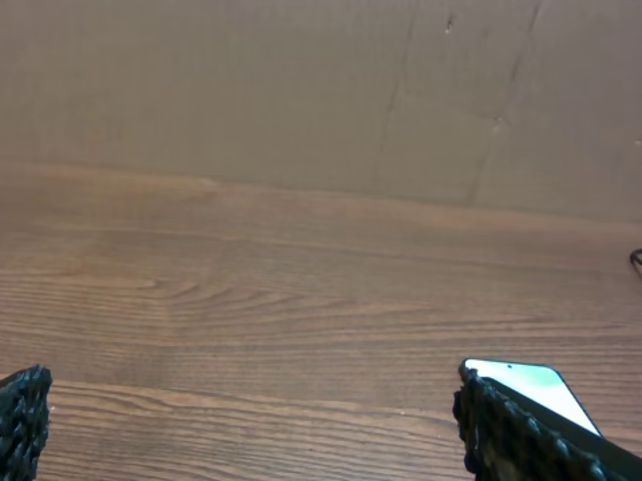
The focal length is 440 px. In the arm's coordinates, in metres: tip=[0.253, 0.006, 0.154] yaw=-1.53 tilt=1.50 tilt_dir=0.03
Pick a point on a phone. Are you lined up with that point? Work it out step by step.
Phone: at (532, 380)
Spot straight below the gripper: below the image
Error right in the image ≈ 0.223 m
Error up in the image ≈ 0.161 m
Image right, in the arm's axes = (cos(yaw), sin(yaw)) = (cos(-1.53), sin(-1.53)) = (0.041, -0.999)
Image up, in the arm's axes = (-sin(yaw), cos(yaw)) = (0.999, 0.041)
Move = error right · image right + error up · image up = 0.223 · (0.041, -0.999) + 0.161 · (0.999, 0.041) = (0.170, -0.216) m
Target = tip + move = (0.253, 0.006) + (0.170, -0.216) = (0.423, -0.210) m
Length of the move = √(0.170² + (-0.216)²) = 0.275 m
Lined up (within 0.02 m)? 0.275 ≥ 0.02, so no
